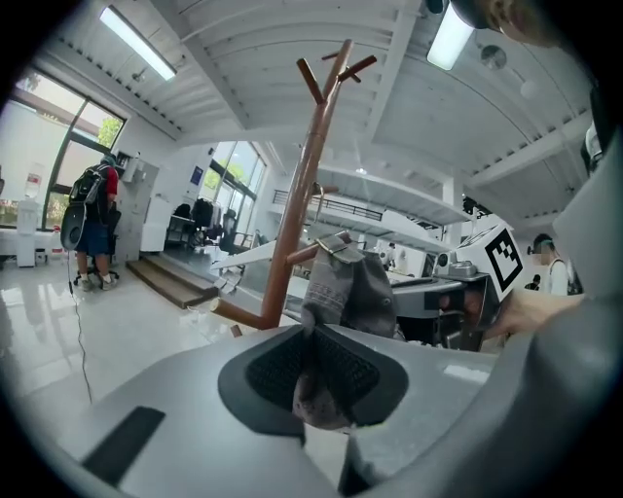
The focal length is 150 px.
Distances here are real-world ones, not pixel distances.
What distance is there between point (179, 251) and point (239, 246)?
5.138ft

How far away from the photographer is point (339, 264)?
0.13 metres

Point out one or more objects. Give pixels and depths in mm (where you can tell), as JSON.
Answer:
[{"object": "backpack", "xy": [88, 183]}, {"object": "cap", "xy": [343, 292], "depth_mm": 118}]

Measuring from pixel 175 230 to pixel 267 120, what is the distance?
2948 millimetres

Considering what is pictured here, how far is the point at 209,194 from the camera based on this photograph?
3596 millimetres

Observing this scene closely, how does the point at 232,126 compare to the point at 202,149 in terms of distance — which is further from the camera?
the point at 202,149

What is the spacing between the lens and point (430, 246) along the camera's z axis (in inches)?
55.42

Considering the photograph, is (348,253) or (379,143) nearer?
(348,253)

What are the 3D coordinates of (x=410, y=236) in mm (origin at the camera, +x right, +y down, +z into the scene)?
(1005, -138, 1320)

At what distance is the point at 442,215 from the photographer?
140.2cm

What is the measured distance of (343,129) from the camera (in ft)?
5.63

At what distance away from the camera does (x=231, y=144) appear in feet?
11.81

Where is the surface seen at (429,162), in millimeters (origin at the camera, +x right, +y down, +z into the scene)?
(1804, -1333, 1674)

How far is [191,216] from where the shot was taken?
2946mm

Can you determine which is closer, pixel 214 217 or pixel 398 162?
pixel 398 162

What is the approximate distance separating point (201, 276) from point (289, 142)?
2515mm

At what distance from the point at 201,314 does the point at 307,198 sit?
2018mm

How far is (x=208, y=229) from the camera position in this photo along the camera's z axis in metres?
3.62
